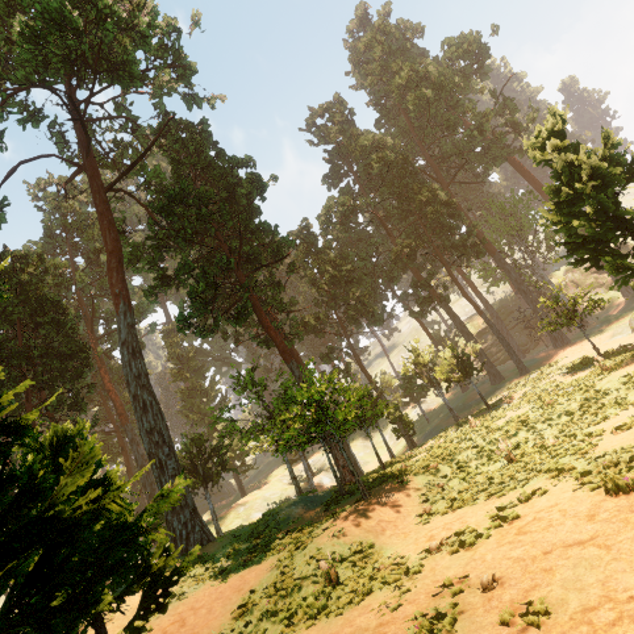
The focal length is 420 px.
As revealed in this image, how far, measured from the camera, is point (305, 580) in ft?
41.0

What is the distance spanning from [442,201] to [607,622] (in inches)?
1484

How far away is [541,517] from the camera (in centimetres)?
1003

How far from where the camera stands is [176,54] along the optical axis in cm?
2999

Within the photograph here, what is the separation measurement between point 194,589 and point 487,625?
38.2 ft

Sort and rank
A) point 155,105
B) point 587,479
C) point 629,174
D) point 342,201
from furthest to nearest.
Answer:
1. point 342,201
2. point 155,105
3. point 629,174
4. point 587,479

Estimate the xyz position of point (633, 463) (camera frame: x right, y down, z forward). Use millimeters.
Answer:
(7332, 3350, 10436)

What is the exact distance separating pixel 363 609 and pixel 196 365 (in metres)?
49.5

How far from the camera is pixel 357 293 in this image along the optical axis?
39366mm

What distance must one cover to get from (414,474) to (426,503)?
2.02 meters

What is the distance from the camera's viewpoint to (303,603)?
11589 millimetres

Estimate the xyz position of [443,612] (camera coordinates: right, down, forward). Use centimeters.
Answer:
(227, 530, 818)

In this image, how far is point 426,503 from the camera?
15452 millimetres

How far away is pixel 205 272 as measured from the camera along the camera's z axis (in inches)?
957

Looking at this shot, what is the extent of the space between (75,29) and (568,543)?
2944cm

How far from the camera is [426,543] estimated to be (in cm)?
1198

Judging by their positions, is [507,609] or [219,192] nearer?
[507,609]

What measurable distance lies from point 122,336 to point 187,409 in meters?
32.2

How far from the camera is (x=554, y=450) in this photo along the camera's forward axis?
14.4 metres

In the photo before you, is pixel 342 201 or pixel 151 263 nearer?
pixel 151 263

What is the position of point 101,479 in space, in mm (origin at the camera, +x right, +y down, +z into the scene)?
(-2354, 1752, 4640)

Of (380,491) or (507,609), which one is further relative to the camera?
(380,491)

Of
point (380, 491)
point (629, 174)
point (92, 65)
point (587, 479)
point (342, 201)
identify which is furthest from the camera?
point (342, 201)
